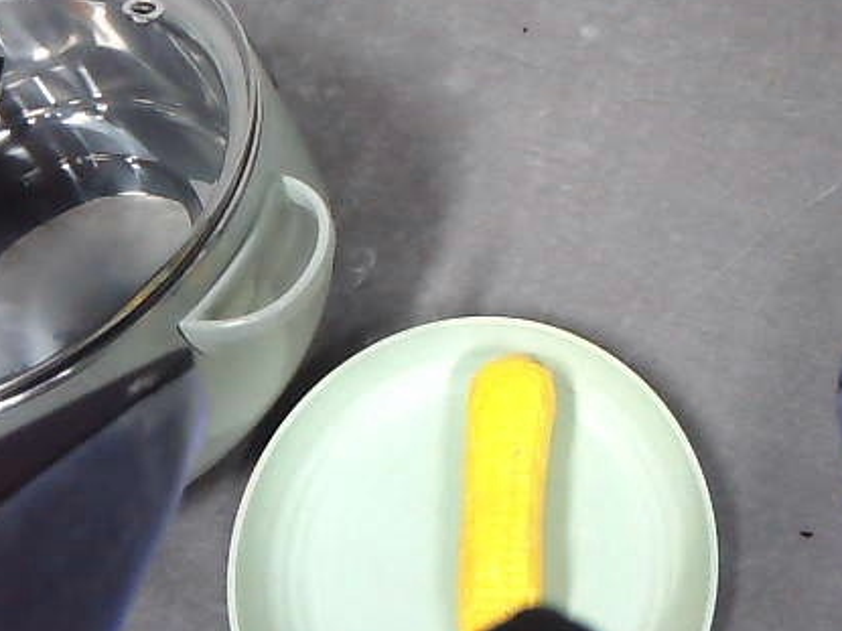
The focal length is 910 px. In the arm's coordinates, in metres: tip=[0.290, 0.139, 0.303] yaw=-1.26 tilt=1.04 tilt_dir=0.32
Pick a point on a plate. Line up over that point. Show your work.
Plate: pixel (347, 526)
Spot straight below the gripper: below the image
Offset right in the image ≈ -0.078 m
Offset up in the image ≈ 0.070 m
Image right, in the arm's axes = (cos(yaw), sin(yaw)) = (cos(-1.26), sin(-1.26)) = (0.306, -0.952)
Image up, in the arm's axes = (-sin(yaw), cos(yaw)) = (0.952, 0.306)
Move = offset right × image right + offset up × image up = -0.078 × (0.306, -0.952) + 0.070 × (0.952, 0.306) = (0.043, 0.096) m
Target = tip + move = (0.290, 0.139) + (0.043, 0.096) = (0.333, 0.235) m
Distance to move = √(0.043² + 0.096²) = 0.105 m
Already lined up (within 0.02 m)? 0.105 ≥ 0.02, so no
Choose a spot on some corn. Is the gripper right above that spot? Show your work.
Corn: pixel (508, 483)
Spot straight below the gripper: below the image
Offset right in the image ≈ -0.008 m
Offset up in the image ≈ 0.075 m
Image right, in the arm's axes = (cos(yaw), sin(yaw)) = (cos(-1.26), sin(-1.26)) = (0.306, -0.952)
Image up, in the arm's axes = (-sin(yaw), cos(yaw)) = (0.952, 0.306)
Move = offset right × image right + offset up × image up = -0.008 × (0.306, -0.952) + 0.075 × (0.952, 0.306) = (0.069, 0.031) m
Target = tip + move = (0.290, 0.139) + (0.069, 0.031) = (0.359, 0.170) m
Distance to move = √(0.069² + 0.031²) = 0.076 m
Lined up (within 0.02 m)? 0.076 ≥ 0.02, so no
